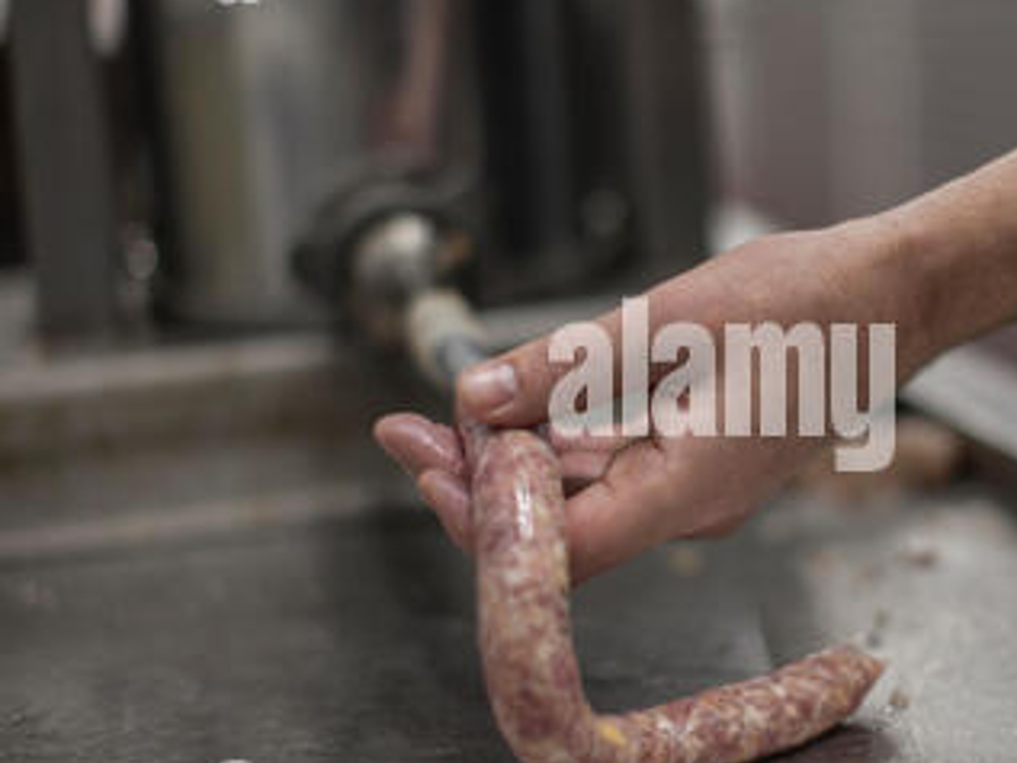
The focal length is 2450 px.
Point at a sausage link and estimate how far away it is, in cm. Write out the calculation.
Position in the image: (556, 674)
Edges: (476, 553), (749, 761)
Size in pixels = √((749 − 476)² + (761 − 553)²) = 343 px
Physical size ≈ 12.0 cm
Depth = focal length × physical size / size in pixels = 2450 × 12.0 / 343 = 85.7 cm
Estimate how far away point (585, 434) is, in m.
0.914
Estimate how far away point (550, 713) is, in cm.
83.9
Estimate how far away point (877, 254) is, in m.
0.898
